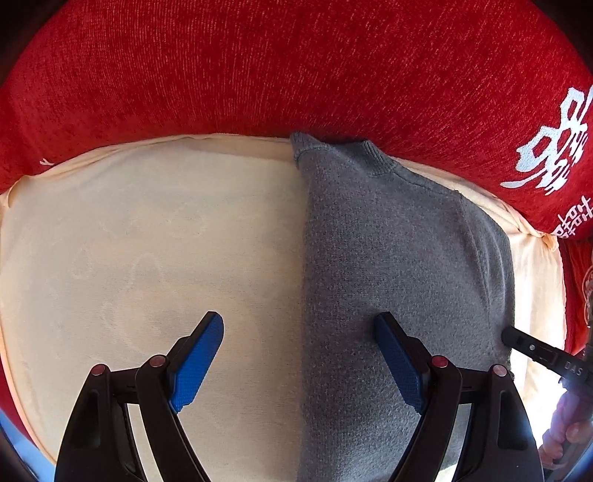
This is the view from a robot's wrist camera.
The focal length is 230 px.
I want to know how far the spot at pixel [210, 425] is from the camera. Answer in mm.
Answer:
roughly 123 millimetres
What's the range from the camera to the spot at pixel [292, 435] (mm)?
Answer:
roughly 130 millimetres
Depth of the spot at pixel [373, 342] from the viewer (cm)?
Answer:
roughly 10.7 centimetres
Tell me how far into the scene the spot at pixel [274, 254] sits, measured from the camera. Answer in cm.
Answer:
roughly 17.3 centimetres
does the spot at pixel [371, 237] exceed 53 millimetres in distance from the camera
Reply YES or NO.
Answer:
YES
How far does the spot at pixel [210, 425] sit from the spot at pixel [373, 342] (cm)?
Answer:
roughly 13.1 centimetres
